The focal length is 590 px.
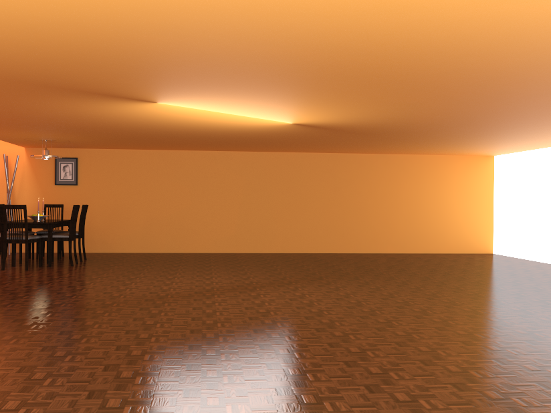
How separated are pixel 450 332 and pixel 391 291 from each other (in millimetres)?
1854

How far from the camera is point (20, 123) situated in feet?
21.4

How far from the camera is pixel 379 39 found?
309 cm

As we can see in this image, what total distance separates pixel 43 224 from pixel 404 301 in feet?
15.4

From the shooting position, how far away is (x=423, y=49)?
3.29 meters

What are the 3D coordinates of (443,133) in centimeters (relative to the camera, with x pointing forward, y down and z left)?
(720, -88, -202)

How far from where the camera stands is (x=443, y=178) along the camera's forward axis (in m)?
10.4

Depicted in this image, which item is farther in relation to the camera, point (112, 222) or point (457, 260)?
point (112, 222)

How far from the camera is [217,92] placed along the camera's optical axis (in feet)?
15.1

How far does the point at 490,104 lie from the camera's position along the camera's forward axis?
16.8 ft

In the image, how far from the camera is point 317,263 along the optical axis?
8.41 meters

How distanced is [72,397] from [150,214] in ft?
24.2

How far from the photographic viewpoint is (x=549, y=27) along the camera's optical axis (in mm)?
2886

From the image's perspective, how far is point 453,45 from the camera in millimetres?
3218

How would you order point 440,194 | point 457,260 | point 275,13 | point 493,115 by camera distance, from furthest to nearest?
1. point 440,194
2. point 457,260
3. point 493,115
4. point 275,13

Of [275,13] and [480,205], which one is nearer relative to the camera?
[275,13]

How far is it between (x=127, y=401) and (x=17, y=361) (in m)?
0.94

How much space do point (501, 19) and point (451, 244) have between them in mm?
8068

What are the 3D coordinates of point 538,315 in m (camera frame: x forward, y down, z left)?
(4.69, 0.85, -2.06)

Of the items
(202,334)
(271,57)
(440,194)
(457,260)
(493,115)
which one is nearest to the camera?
(271,57)

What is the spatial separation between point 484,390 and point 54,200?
8295 millimetres

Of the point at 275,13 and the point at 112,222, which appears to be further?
the point at 112,222

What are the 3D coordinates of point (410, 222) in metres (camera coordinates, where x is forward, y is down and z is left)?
(10.33, 0.28, -2.33)
